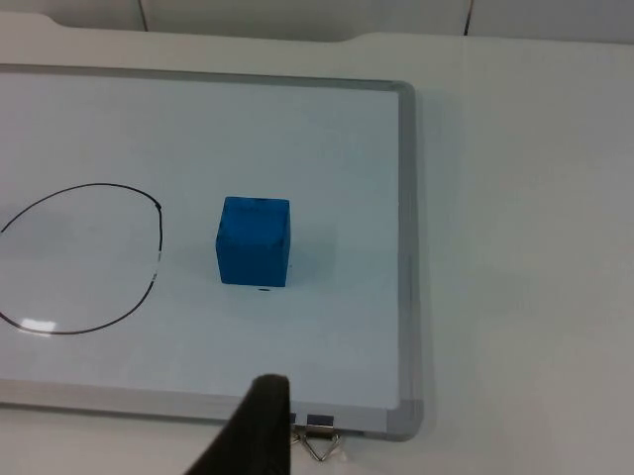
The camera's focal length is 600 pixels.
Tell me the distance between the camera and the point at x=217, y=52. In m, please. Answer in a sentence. It's roughly 0.684 m from the lens.
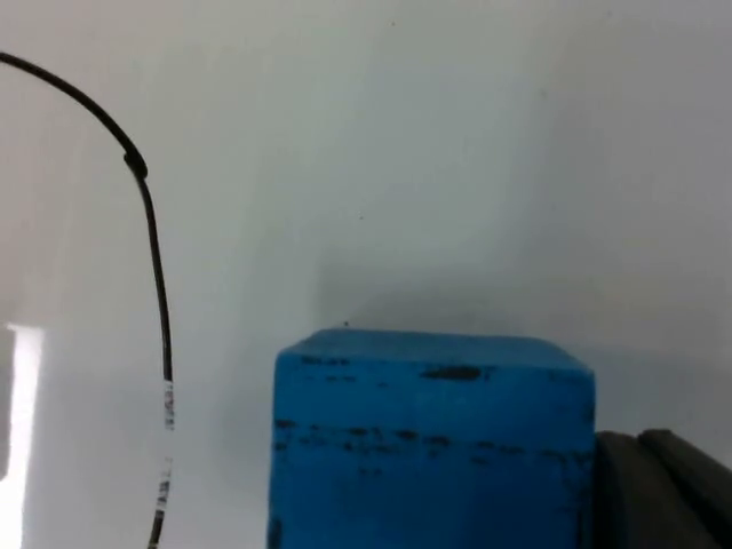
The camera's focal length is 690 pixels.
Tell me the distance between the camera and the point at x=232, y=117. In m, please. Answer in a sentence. It's roughly 0.163 m from the lens.
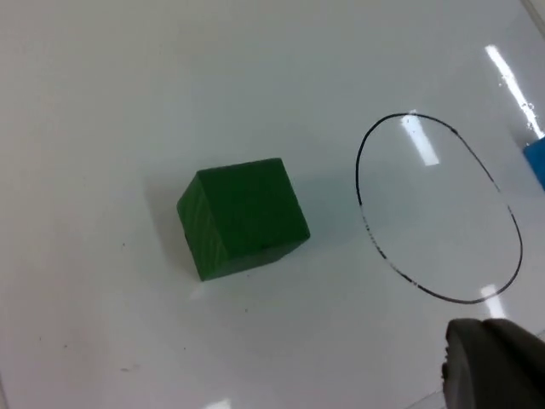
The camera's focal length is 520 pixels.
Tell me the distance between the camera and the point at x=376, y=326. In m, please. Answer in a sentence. It's roughly 0.329 m from the lens.
